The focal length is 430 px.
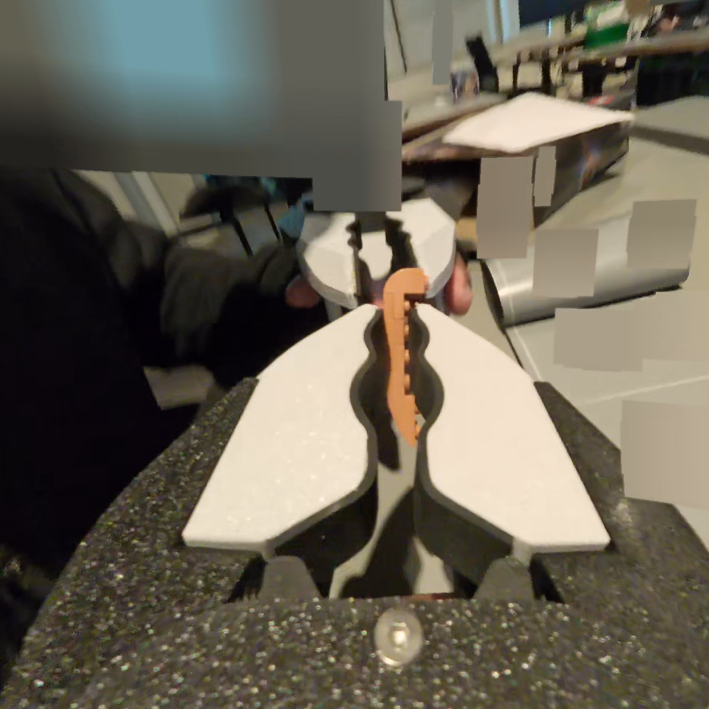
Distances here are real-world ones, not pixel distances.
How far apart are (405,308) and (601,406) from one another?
0.510ft

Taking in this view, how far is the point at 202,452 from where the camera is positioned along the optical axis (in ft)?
0.264

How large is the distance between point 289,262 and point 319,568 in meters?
0.288

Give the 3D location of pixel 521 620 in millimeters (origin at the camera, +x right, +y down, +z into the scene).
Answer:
(20, 32, 50)

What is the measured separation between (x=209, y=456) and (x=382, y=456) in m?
0.179

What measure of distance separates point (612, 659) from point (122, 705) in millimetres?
52

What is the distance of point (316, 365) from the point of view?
0.329ft

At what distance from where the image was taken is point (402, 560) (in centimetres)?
19.4

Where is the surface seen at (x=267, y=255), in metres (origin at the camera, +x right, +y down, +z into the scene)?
(-0.069, -0.082, 0.357)

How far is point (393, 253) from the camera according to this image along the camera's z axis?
21.6 cm

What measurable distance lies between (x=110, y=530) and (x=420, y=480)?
4.8 cm

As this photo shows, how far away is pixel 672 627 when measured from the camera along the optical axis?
0.052m

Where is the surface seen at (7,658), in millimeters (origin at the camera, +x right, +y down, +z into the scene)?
(-133, 118, 186)

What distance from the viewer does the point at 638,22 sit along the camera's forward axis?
2.718m

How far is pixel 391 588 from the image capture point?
0.186 m

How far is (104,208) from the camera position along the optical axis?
36.1cm

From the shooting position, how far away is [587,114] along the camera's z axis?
45.0cm
